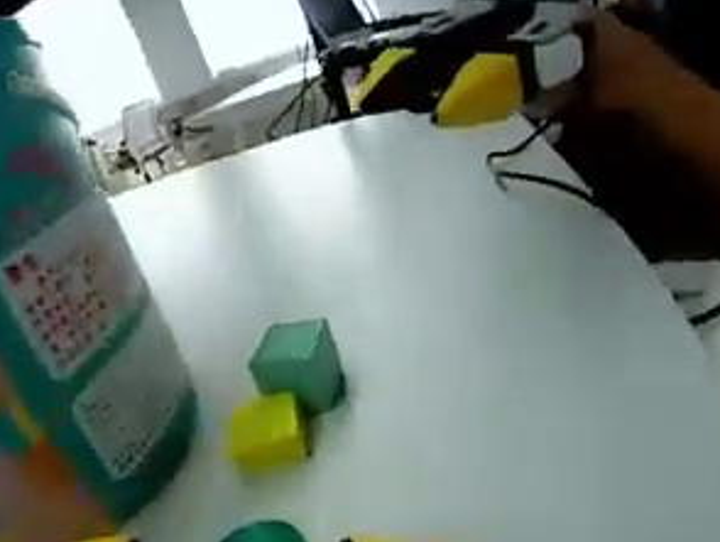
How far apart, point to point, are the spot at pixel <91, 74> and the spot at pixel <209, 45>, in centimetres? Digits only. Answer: 132.9
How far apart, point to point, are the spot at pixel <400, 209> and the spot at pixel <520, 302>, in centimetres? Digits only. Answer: 17.2
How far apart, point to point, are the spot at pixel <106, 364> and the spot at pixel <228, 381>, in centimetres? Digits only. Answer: 9.0
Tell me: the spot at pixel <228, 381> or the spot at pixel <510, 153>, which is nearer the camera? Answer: spot at pixel <228, 381>
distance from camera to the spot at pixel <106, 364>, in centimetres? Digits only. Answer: 17.3
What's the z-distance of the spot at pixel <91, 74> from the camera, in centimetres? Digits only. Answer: 452.1
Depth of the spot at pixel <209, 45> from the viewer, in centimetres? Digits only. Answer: 439.1
